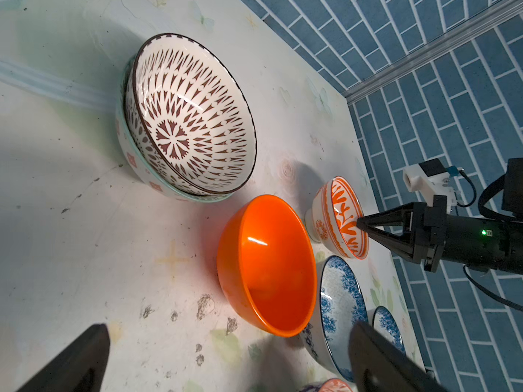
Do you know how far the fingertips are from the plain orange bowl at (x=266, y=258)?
0.171 m
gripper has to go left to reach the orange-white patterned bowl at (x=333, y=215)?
no
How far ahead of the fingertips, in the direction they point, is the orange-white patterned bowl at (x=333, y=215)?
0.210 m
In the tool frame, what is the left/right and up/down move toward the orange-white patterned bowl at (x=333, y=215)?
0.137 m right and 0.091 m down
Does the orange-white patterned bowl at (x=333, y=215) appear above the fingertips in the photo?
yes
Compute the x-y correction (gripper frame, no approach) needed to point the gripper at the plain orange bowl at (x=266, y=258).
0.040 m right and 0.093 m down
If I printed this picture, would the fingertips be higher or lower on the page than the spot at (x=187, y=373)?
higher
